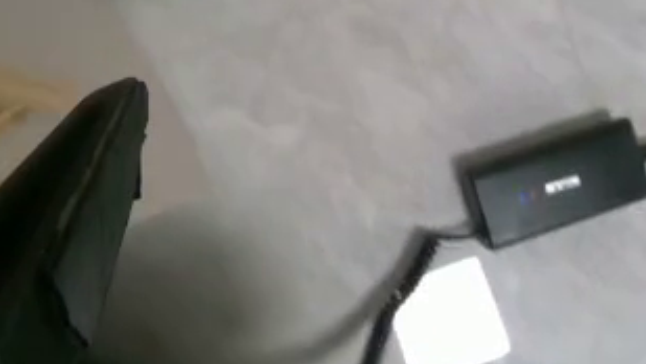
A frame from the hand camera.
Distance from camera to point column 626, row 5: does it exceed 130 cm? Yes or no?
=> No.
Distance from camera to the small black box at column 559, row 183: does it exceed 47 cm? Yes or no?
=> Yes.
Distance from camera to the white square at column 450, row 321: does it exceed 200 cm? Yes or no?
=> No.
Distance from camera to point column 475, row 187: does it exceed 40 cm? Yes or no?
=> Yes.
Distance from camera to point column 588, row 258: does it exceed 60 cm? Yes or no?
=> Yes.
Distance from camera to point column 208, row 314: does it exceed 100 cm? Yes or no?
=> No.
